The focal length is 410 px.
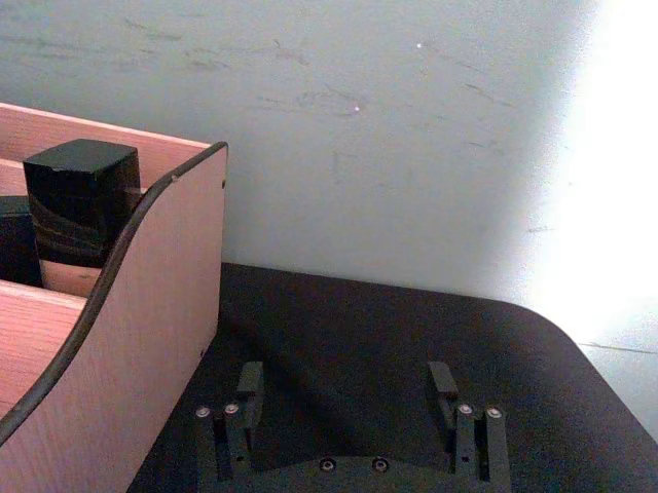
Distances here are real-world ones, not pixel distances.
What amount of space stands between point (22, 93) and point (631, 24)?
0.459m

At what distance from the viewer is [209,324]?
0.874ft

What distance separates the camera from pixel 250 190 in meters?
0.351

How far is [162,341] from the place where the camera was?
0.194m

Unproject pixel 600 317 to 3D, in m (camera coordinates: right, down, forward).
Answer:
(0.283, 0.074, 0.414)

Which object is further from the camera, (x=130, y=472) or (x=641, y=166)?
(x=641, y=166)

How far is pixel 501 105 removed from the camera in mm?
316

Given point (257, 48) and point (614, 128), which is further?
point (614, 128)

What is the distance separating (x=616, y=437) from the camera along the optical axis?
0.879ft

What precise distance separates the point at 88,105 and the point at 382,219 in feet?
0.846

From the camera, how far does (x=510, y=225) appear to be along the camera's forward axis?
365mm

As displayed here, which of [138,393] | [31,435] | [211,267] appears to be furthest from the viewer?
[211,267]

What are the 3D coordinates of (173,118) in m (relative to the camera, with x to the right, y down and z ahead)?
(-0.122, -0.102, 0.321)

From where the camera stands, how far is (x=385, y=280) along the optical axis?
1.293 ft

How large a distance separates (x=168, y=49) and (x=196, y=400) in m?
0.248

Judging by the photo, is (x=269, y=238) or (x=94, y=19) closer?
(x=94, y=19)

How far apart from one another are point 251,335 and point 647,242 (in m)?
0.368

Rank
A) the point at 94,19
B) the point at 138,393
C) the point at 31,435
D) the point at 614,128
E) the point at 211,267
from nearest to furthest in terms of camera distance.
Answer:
the point at 31,435 < the point at 138,393 < the point at 211,267 < the point at 94,19 < the point at 614,128

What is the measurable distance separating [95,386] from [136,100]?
9.81 inches

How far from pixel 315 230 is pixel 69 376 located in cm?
26.1

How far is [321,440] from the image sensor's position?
9.19 inches

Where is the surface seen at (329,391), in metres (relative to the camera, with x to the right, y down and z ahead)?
(0.002, 0.095, 0.264)

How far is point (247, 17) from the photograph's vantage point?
11.32 inches
